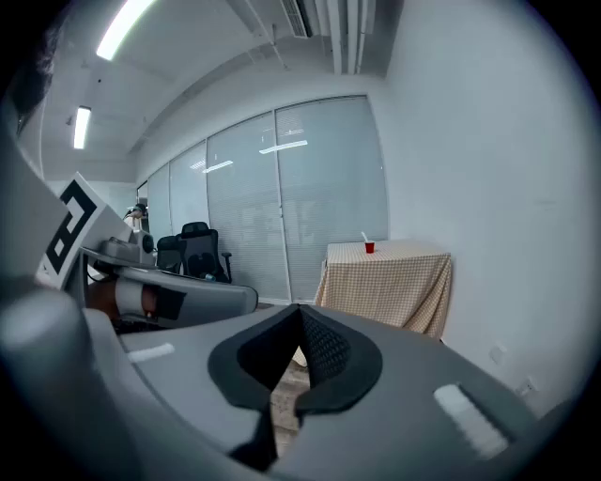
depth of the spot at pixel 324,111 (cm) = 121.6
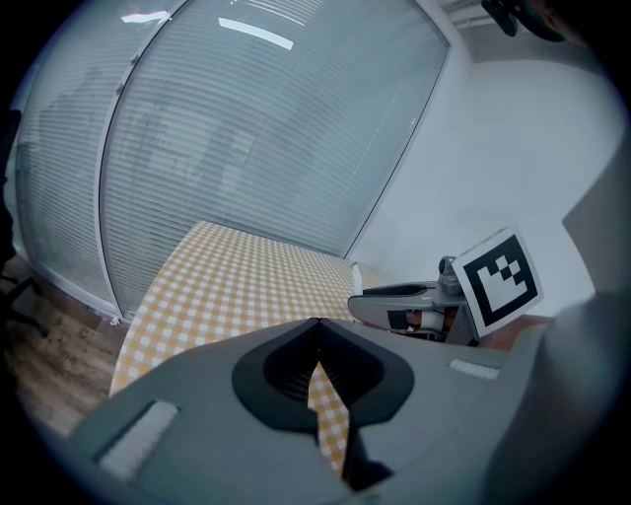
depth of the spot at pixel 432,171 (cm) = 46.7
